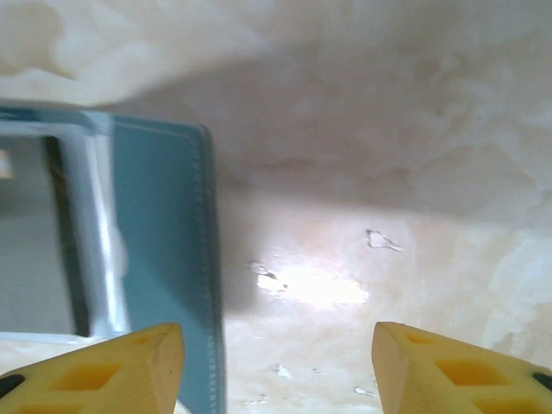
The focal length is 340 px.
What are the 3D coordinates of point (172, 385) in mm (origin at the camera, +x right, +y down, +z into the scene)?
(-26, 44, 85)

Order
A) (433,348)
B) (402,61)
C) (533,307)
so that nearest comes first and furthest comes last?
1. (433,348)
2. (402,61)
3. (533,307)

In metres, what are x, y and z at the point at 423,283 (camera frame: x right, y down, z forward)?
(0.063, 0.031, 0.144)

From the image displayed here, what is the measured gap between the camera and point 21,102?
0.13m

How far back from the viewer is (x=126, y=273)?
14.0cm

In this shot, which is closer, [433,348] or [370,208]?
[433,348]

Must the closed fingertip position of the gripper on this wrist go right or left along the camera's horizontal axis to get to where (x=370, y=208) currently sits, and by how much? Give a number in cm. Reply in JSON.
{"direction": "right", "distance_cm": 3.7}

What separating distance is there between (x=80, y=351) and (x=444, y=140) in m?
0.13

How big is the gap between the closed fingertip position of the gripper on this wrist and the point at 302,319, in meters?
0.06

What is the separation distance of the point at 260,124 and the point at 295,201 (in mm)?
33

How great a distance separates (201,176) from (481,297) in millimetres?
128

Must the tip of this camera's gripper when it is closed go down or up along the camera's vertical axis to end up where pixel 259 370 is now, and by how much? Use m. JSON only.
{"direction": "down", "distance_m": 0.041}

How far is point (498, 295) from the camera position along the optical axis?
143 millimetres

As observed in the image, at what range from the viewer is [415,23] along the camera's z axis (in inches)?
4.63

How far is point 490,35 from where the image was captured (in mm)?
117

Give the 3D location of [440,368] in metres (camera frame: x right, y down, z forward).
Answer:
(0.033, 0.032, 0.068)

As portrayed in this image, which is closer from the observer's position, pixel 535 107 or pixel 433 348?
pixel 433 348

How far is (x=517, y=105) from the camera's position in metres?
0.12

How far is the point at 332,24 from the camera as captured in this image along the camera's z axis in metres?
0.12

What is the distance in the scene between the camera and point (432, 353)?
0.233 ft

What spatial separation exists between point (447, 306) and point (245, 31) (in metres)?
0.14

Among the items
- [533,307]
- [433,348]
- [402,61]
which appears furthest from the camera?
[533,307]

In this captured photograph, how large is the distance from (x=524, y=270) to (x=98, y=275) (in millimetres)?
178

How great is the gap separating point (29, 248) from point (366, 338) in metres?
0.15

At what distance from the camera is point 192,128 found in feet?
0.43

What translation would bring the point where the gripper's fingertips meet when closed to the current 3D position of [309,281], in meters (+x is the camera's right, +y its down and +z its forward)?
(0.014, -0.005, 0.054)
